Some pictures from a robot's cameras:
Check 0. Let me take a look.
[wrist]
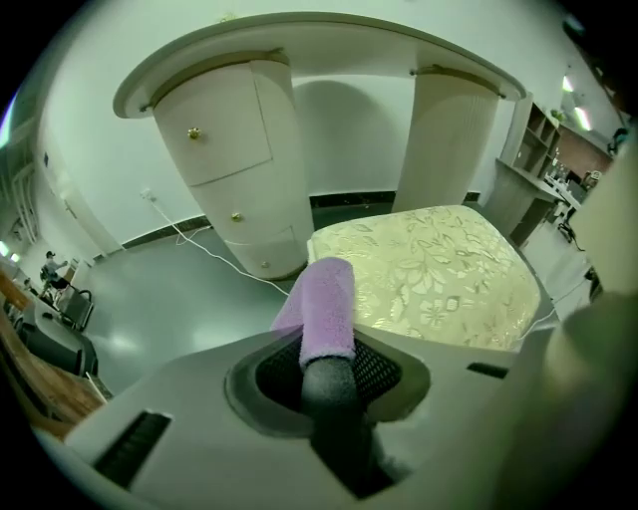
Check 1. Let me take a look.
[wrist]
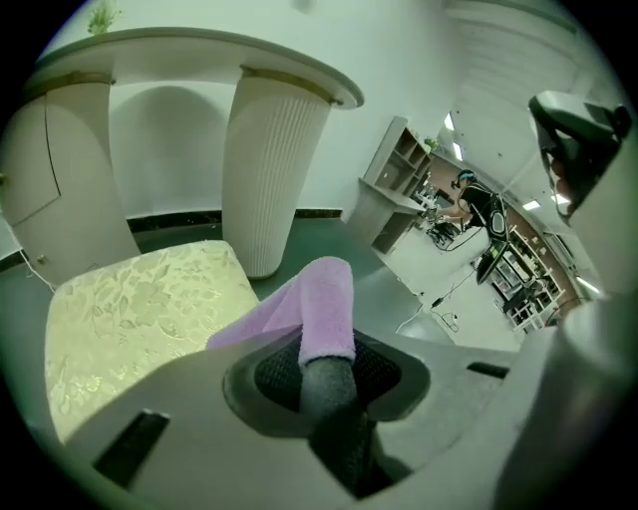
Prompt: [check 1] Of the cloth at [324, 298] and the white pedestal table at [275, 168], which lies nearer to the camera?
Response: The cloth

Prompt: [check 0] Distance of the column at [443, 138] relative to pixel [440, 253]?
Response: About 42.2 cm

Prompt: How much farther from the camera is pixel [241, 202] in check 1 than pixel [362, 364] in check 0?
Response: 33.3 cm

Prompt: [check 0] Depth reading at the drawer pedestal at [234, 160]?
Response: About 27.1 cm

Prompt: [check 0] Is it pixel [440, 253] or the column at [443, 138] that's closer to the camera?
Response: Pixel [440, 253]

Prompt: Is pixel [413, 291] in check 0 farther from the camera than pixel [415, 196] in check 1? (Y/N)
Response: N

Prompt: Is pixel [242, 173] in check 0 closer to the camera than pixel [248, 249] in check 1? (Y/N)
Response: Y

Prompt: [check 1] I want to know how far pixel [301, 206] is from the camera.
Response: About 112.7 cm

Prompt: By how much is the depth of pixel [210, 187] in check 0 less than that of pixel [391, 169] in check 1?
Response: 104.1 cm

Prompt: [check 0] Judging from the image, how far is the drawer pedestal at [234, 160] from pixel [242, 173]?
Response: About 3.5 cm

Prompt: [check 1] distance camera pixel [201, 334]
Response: About 12.0 cm

